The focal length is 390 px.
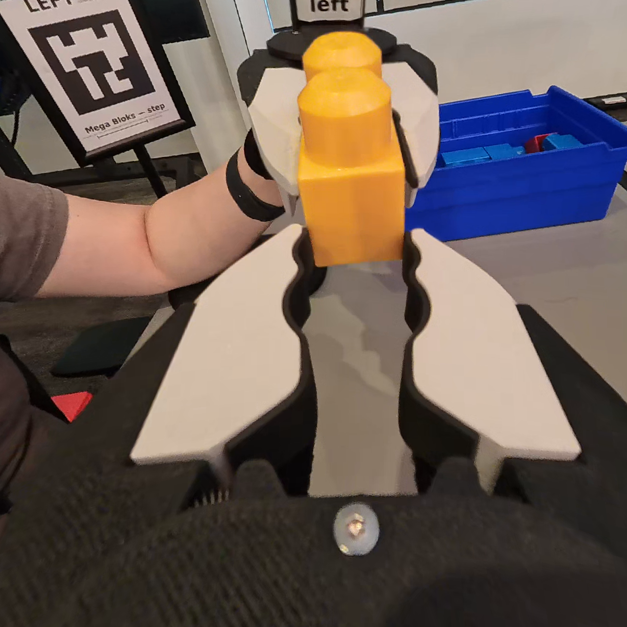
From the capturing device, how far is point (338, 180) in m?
0.108

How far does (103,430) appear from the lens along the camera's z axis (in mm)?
75

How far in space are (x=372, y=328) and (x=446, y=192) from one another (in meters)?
0.165

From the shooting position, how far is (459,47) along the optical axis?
87.49 inches

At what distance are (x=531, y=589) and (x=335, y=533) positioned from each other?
0.024m

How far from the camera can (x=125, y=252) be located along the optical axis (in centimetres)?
43.7

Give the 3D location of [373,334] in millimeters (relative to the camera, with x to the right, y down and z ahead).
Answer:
(62, 15, 378)

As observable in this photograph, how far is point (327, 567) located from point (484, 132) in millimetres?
614

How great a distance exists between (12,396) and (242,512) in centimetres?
43.5

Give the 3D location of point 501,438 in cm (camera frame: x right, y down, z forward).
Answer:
(3.2, 2.0, 6.5)

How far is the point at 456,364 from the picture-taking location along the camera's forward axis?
0.254ft

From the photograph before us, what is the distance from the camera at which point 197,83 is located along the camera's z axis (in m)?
2.378

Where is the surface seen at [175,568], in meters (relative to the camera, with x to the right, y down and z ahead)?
(-0.015, 0.029, 0.055)

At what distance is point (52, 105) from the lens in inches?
29.63

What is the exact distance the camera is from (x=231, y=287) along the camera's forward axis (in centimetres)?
10.3

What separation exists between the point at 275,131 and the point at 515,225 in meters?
0.375

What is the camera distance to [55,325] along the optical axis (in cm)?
183.8
